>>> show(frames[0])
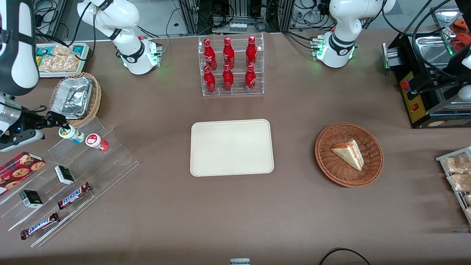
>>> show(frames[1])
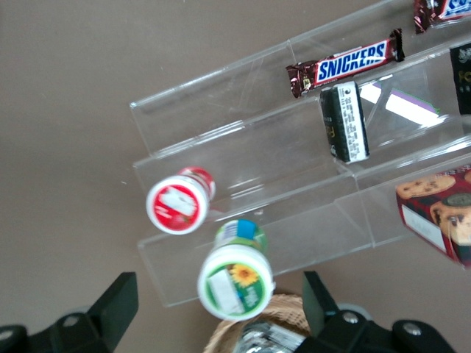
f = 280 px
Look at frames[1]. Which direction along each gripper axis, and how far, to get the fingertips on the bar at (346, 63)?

right: 140 mm / up: 167 mm / forward: 215 mm

